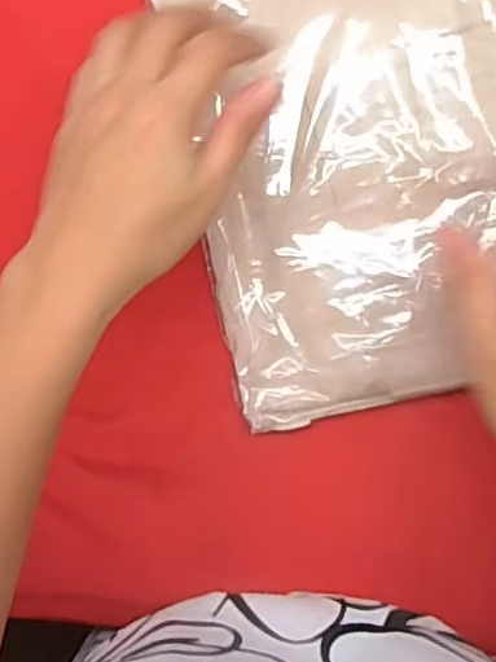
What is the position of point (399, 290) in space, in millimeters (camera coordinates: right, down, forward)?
(80, -21, 395)

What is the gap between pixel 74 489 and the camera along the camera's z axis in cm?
41.1

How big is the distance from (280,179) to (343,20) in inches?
3.39

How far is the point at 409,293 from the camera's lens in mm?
395

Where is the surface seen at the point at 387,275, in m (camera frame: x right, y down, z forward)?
(0.074, -0.030, 0.396)

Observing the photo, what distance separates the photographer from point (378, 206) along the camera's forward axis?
1.292ft

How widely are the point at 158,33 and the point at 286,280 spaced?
149 mm

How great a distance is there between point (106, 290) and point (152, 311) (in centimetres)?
11.5

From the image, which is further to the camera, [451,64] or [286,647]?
[451,64]

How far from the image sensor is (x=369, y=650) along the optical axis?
294mm

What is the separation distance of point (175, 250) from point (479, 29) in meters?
0.204

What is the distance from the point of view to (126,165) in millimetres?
292

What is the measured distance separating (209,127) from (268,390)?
0.161 metres

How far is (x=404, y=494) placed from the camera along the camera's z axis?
419 millimetres

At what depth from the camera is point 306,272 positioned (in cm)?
39.8

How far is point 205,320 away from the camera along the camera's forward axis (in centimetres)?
41.8

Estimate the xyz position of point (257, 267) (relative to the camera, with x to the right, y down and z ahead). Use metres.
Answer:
(0.004, -0.035, 0.403)

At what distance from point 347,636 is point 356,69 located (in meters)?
0.274

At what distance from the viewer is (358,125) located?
0.386 metres
